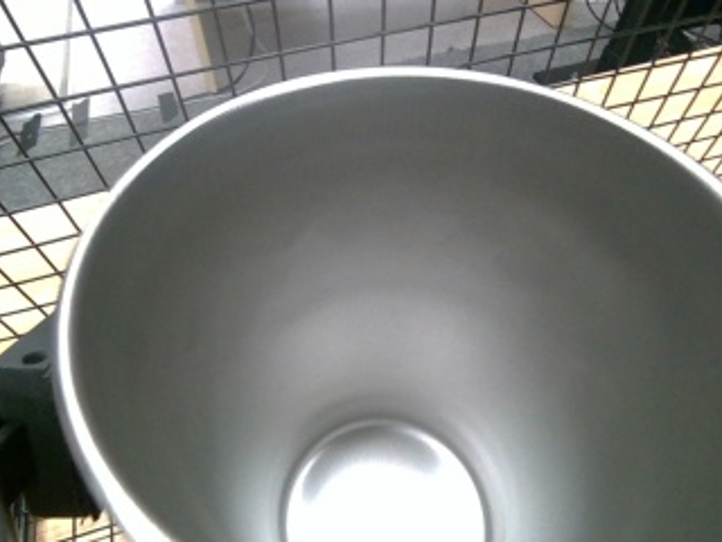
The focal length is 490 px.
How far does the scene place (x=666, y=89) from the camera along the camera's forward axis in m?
0.331

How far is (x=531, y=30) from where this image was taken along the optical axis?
1.705 meters

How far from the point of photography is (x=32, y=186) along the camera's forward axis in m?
1.108

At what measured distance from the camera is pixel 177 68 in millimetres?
1522

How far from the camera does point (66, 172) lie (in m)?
1.182

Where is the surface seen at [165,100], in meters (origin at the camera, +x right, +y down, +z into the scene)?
(-0.578, -0.503, 1.419)

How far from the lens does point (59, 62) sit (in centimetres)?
152.7

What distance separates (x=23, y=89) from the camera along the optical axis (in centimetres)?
140.9

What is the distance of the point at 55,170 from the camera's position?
3.899 ft

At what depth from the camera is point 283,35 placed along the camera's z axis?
164.9 centimetres
